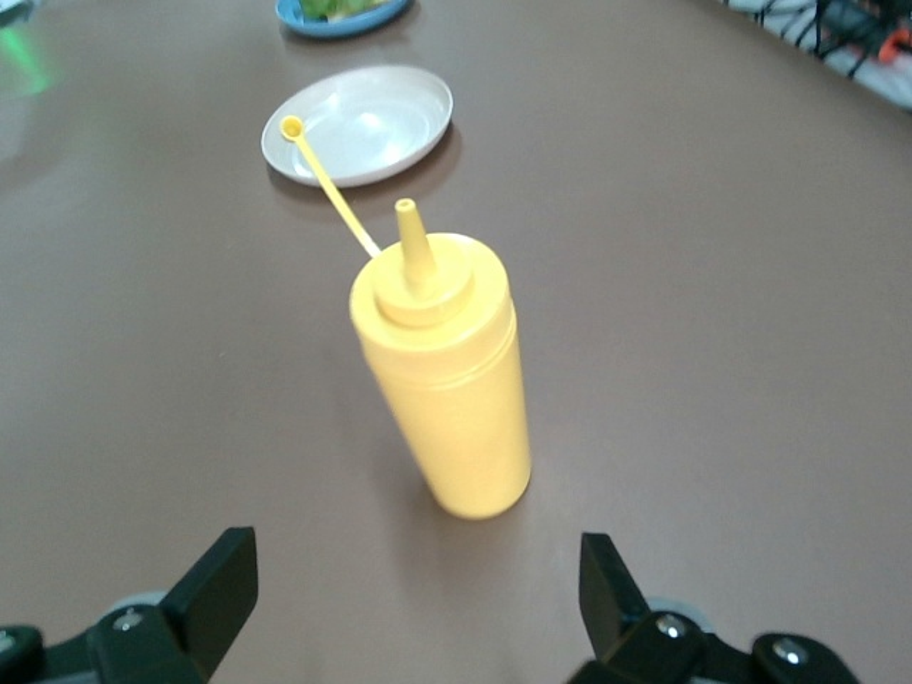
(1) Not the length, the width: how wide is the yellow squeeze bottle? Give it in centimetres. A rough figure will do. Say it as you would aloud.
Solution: Six centimetres.
